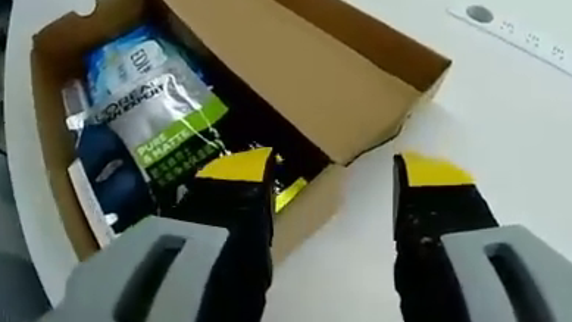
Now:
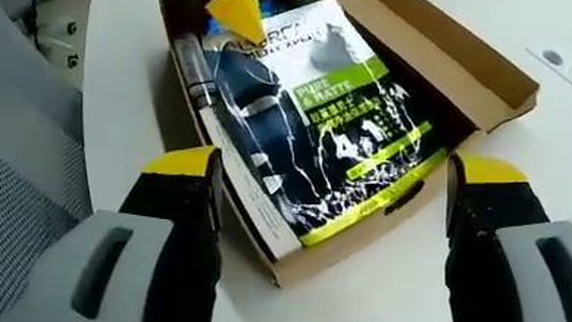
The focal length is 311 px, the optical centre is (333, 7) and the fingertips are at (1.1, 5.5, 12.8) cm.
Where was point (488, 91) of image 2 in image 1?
[391, 77]
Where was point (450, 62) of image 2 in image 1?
[344, 50]
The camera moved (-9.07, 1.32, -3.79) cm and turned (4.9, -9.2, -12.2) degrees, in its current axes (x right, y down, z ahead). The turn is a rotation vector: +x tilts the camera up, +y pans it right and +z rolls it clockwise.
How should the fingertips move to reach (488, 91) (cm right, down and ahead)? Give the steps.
Same point in image 1: (391, 77)
Lens distortion: too large to triangulate
Depth ≈ 30.3 cm
Right of the camera ≈ 17.1 cm
Down from the camera ≈ 9.3 cm
Offset = (right, down, depth) - fingertips = (17.1, 9.3, 30.3) - (1.1, 5.5, 12.8) = (16.0, 3.8, 17.5) cm
Is that point where the fingertips would close? no
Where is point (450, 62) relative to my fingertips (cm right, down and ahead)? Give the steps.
Same point in image 1: (344, 50)
Lens distortion: too large to triangulate
Depth ≈ 33.6 cm
Right of the camera ≈ 13.5 cm
Down from the camera ≈ 6.3 cm
Offset = (right, down, depth) - fingertips = (13.5, 6.3, 33.6) - (1.1, 5.5, 12.8) = (12.4, 0.8, 20.8) cm
Is that point where the fingertips would close? no
